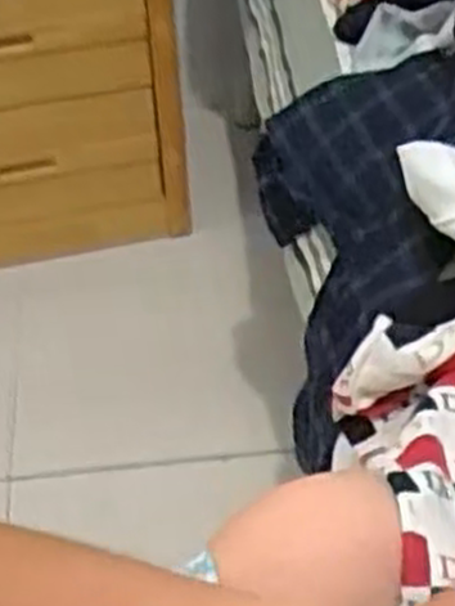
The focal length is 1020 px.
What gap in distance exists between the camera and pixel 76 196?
57.51 inches

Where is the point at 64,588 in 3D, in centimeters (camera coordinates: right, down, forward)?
(-6.1, 10.6, 37.4)

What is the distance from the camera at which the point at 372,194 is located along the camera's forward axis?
855 millimetres

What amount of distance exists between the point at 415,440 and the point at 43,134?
88.8 cm

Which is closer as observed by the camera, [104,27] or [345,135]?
[345,135]

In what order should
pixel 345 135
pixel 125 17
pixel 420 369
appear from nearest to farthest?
pixel 420 369, pixel 345 135, pixel 125 17

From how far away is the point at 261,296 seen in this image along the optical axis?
1.410 m

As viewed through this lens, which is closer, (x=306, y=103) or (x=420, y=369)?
(x=420, y=369)

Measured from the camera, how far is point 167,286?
1.509 meters

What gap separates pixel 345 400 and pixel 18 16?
0.763 m

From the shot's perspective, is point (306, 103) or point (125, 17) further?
point (125, 17)

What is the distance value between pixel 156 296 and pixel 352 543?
0.978 m

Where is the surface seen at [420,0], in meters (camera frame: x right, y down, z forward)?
(0.196, -0.306, 1.046)

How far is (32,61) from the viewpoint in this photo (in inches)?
51.65

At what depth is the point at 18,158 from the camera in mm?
1397

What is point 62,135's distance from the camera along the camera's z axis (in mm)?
1383

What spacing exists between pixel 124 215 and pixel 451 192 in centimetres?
82.1

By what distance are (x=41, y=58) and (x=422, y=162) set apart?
0.711 meters

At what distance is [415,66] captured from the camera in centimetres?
93.7

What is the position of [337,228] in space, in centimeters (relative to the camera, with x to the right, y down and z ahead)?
(9.7, -6.5, 89.8)

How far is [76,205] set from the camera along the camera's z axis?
147.5 cm

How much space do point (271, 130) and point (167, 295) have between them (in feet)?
1.877

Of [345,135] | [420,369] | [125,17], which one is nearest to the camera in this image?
[420,369]
